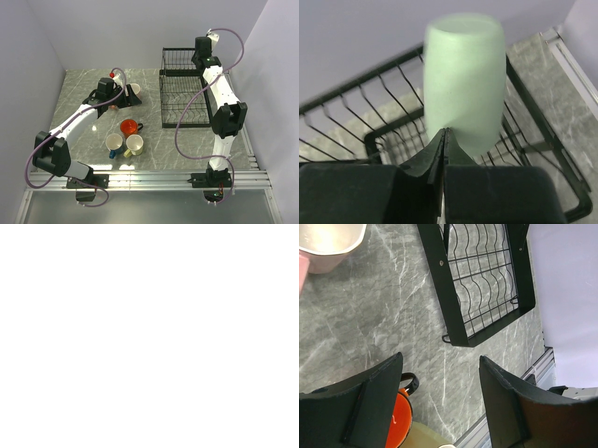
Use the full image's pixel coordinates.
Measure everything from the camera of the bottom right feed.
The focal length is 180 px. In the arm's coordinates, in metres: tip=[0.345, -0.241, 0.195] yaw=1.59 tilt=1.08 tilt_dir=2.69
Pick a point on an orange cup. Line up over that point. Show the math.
Orange cup: at (399, 420)
Where the gripper would land: (370, 349)
Error right in the picture ≈ 0.020 m
Error up in the picture ≈ -0.093 m
Picture right, in the arm's axes = (cos(yaw), sin(yaw)) = (cos(1.59), sin(1.59)) = (-0.019, 1.000)
Picture up, in the arm's axes = (-sin(yaw), cos(yaw)) = (-1.000, -0.019)
Move = error right × picture right + error up × picture up = 0.020 × (-0.019, 1.000) + (-0.093) × (-1.000, -0.019) = (0.093, 0.022) m
New position = tip + move = (0.345, -0.241) + (0.093, 0.022) = (0.438, -0.219) m
Length of the move = √(0.093² + 0.022²) = 0.096 m
Lined up before moving (within 0.02 m)? 0.096 ≥ 0.02, so no
